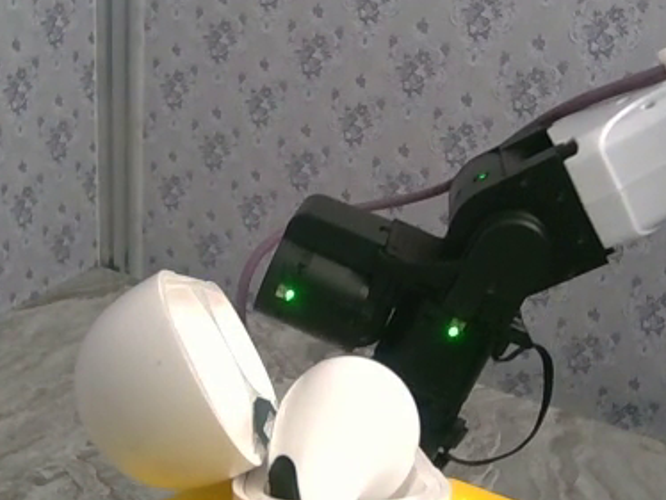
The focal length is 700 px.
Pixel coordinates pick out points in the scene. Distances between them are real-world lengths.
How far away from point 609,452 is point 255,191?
468 millimetres

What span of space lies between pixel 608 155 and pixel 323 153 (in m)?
0.513

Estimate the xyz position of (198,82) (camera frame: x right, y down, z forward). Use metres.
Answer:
(-0.156, -0.194, 0.808)

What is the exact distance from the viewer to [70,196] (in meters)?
0.826

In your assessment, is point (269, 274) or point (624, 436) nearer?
point (269, 274)

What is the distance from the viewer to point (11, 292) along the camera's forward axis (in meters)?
0.777

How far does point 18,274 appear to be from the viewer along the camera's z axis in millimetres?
780

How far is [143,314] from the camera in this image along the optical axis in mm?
70

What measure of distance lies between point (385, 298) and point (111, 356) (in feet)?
0.855

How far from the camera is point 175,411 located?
6.6cm

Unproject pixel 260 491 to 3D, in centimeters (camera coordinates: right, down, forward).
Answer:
(-0.7, 2.3, 6.5)

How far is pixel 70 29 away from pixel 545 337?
61.5 centimetres

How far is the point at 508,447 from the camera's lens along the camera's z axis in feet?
2.085

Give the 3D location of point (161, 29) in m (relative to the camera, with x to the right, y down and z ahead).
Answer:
(-0.199, -0.255, 0.803)

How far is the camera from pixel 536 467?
0.613 meters

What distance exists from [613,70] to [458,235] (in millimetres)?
433

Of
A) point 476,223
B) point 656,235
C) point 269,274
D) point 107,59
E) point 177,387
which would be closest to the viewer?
point 177,387

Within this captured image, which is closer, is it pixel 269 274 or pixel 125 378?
pixel 125 378

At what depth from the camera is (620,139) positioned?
28.5 centimetres

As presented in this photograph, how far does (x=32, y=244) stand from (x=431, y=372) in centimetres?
60.8

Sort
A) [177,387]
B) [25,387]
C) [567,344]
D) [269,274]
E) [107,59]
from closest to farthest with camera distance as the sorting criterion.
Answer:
[177,387] → [269,274] → [25,387] → [567,344] → [107,59]

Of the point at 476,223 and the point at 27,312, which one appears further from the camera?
the point at 27,312

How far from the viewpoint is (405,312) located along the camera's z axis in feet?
1.071
